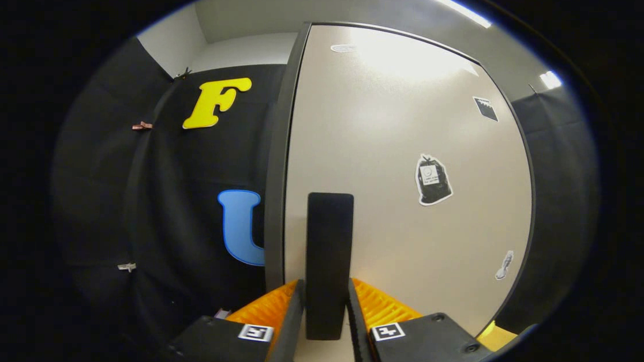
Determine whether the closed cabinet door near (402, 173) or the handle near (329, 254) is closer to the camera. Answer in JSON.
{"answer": "handle"}
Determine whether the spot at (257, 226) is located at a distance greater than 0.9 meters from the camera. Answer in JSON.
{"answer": false}
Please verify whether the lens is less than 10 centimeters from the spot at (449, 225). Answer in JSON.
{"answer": false}
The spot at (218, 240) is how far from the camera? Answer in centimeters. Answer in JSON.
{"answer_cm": 55.8}
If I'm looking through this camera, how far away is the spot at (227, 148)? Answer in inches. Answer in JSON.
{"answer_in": 24.6}
